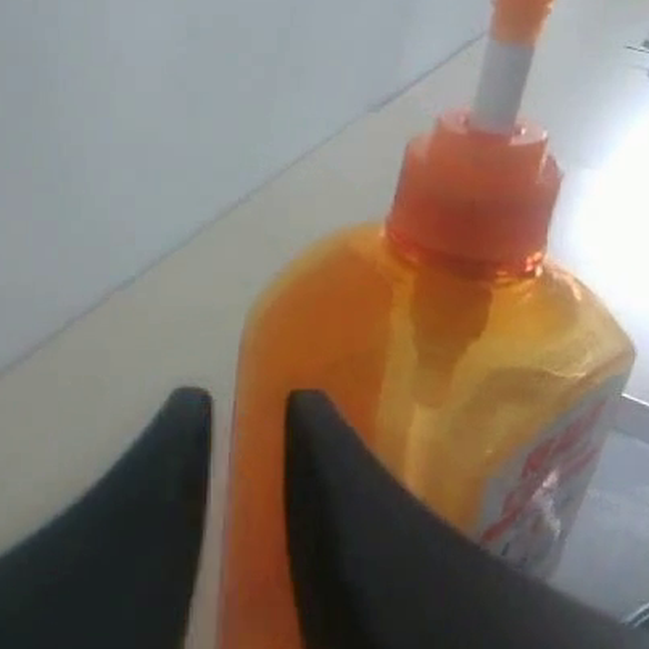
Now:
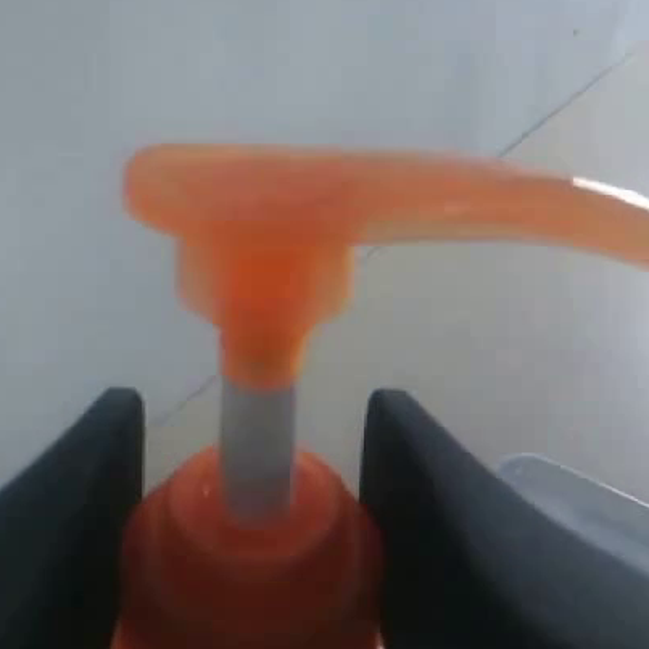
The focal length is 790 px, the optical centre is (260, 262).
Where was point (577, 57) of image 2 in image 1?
out of view
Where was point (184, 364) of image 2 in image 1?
[104, 244]
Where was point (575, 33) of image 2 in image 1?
out of view
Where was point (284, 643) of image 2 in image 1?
moved
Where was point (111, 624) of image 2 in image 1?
on the gripper
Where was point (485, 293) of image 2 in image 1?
hidden
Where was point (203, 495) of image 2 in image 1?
moved
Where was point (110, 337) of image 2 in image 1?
[16, 188]
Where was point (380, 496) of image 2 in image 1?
on the gripper
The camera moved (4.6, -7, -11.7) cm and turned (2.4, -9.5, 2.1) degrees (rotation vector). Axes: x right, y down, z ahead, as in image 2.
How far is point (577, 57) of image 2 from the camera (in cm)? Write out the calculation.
Same point in image 1: out of view, so can't triangulate
Estimated depth ≈ 126.6 cm
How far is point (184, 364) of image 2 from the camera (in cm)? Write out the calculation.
Same point in image 1: (104, 244)
Lens distortion: small
Corrected for the turn = (104, 244) rotated by (-2.4, 9.5, -2.1) degrees = (237, 280)
Shift in y = 280 − 364 = -84 px
Pixels from centre = 280 − 262 = 18 px
Depth = (focal length × move down − pixels from centre × move ahead) / shift = (790 × (-7) − 18 × (-11.7)) / (-84) = (-5530 − (-210.6)) / (-84) = -5319.4 / (-84) = 63.3 cm
